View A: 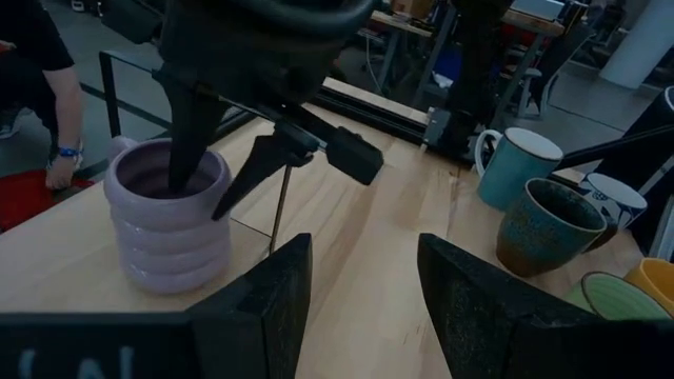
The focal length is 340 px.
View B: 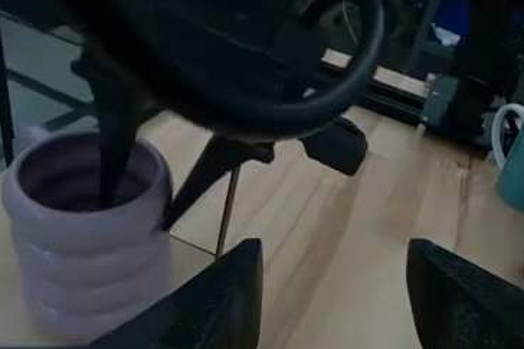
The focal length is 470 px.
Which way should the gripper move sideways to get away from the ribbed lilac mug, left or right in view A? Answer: right
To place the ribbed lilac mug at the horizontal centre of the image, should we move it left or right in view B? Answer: right
